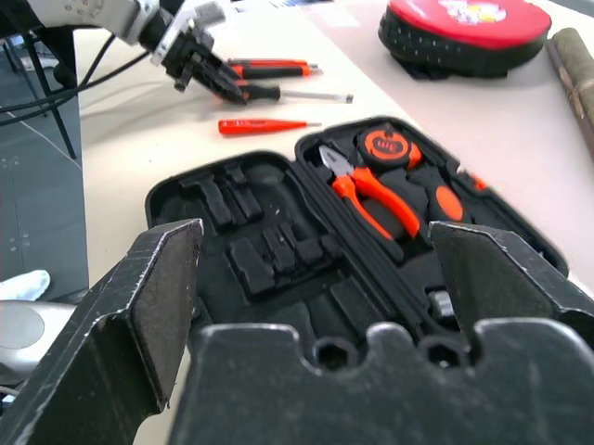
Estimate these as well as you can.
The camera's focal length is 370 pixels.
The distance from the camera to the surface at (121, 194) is 36.7 cm.
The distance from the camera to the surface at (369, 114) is 46.6 cm.
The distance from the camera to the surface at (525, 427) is 3.9 cm.
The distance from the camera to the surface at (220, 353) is 5.0 cm.
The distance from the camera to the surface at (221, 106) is 46.9 cm.
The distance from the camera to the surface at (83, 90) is 47.3 cm.
